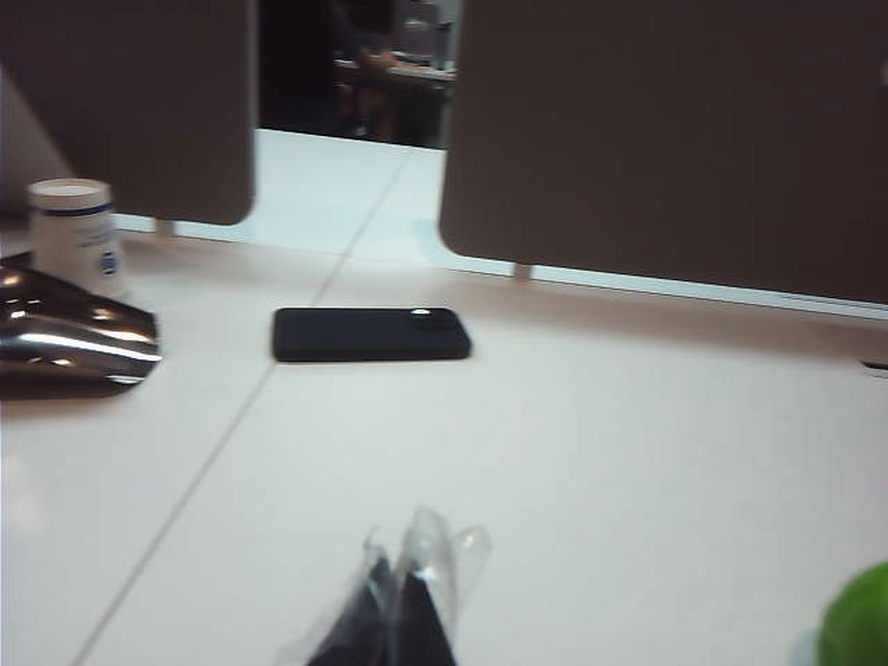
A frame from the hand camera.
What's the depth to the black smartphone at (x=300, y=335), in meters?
0.502 meters.

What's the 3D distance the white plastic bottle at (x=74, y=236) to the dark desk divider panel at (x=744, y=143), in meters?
0.599 meters.

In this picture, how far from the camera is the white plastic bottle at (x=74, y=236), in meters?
0.489 meters.

